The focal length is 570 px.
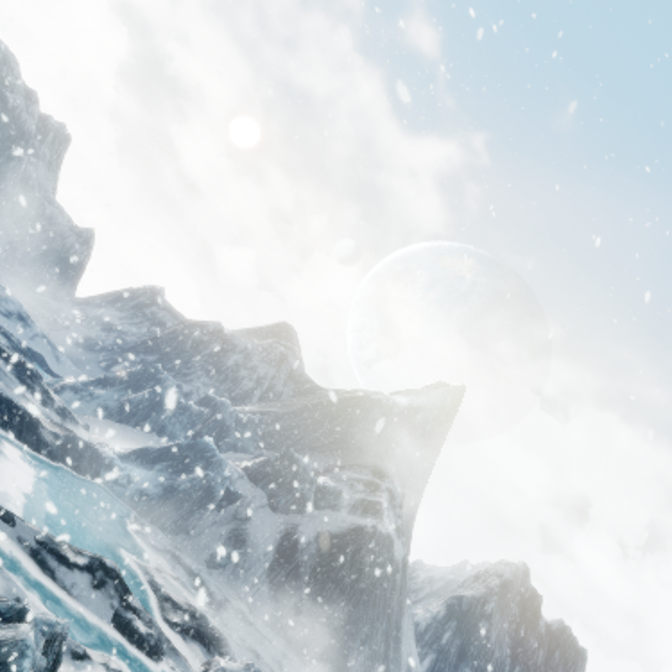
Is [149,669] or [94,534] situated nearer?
[149,669]

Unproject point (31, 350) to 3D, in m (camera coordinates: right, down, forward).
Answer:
(-31.10, 1.28, 63.66)

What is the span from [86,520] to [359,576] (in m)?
23.4

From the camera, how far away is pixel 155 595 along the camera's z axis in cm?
2484

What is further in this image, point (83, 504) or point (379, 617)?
point (379, 617)

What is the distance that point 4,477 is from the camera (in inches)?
907

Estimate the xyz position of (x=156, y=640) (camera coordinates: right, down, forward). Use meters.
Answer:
(-5.38, 9.35, 18.90)

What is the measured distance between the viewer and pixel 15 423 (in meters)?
28.5

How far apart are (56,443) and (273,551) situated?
17857mm

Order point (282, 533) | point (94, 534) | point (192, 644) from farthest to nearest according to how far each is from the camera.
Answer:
point (282, 533), point (94, 534), point (192, 644)

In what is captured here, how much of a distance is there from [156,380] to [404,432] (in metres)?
28.5

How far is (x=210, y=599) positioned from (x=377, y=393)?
46507mm

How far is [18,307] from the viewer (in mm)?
70593

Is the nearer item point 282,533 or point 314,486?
point 282,533

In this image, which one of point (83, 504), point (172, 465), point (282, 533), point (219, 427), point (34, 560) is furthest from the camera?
point (219, 427)

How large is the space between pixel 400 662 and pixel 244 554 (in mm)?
16524

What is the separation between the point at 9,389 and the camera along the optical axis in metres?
35.3

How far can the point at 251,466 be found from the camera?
4863cm

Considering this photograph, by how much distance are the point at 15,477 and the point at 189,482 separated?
17261 millimetres

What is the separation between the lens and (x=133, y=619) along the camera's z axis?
61.5ft

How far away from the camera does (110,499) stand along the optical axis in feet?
117

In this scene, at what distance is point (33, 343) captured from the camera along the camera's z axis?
6932 cm

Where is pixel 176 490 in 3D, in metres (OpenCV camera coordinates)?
(-10.21, 10.03, 39.67)
